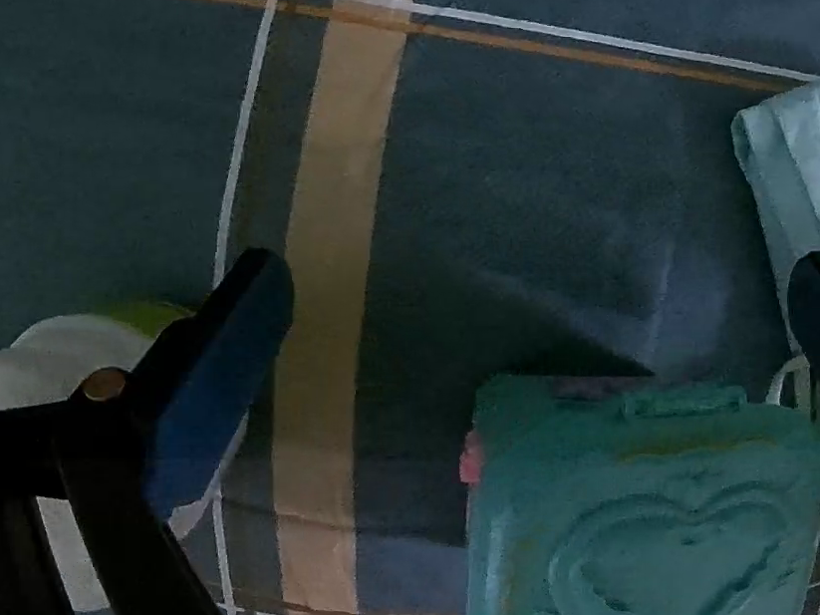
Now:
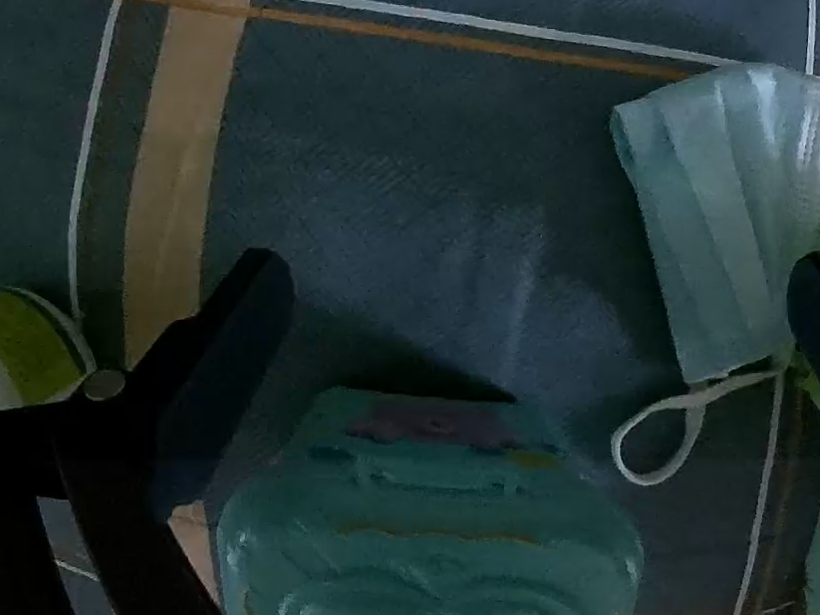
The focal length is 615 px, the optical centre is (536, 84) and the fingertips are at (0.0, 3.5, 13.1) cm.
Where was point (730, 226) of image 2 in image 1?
out of view
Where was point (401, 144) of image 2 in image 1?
[557, 148]
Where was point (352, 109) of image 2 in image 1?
[512, 116]
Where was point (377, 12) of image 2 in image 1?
[528, 30]
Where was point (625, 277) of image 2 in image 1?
[744, 260]
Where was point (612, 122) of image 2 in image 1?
[733, 127]
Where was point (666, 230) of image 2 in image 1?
[780, 217]
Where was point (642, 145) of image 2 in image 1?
[760, 145]
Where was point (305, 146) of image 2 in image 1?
[469, 151]
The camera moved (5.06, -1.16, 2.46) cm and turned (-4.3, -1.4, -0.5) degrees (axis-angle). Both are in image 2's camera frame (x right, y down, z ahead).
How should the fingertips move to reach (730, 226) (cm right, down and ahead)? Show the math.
Match in image 1: out of view, so can't triangulate
Estimated depth ≈ 16.8 cm
Right of the camera ≈ 5.6 cm
Down from the camera ≈ 4.1 cm
Offset = (right, down, depth) - fingertips = (5.6, 4.1, 16.8) - (0.0, 3.5, 13.1) = (5.6, 0.6, 3.7) cm
Is that point where the fingertips would close? no
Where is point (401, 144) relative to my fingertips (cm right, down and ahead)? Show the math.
Match in image 1: (557, 148)
Lens distortion: small
With the camera's turn undone = (557, 148) rotated by (4.3, 1.4, 0.5) degrees = (572, 102)
Disparity in x = 572 - 401 = 171 px
Pixels from centre = 572 - 536 = 36 px
Depth = (focal length * move right - pixels from centre * move ahead) / disparity = (615 * 5.06 - 36 * 2.46) / 171 = (3111.9 - 88.56) / 171 = 3023.34 / 171 = 17.7 cm
Right of the camera = (x - centre x) * depth / focal length = (401 - 536) * 17.7 / 615 = -3.9 cm
Down from the camera = (y - centre y) * depth / focal length = (144 - 84) * 17.7 / 615 = 1.7 cm
Offset = (right, down, depth) - fingertips = (-3.9, 1.7, 17.7) - (0.0, 3.5, 13.1) = (-3.9, -1.8, 4.6) cm
Is that point where the fingertips would close? no
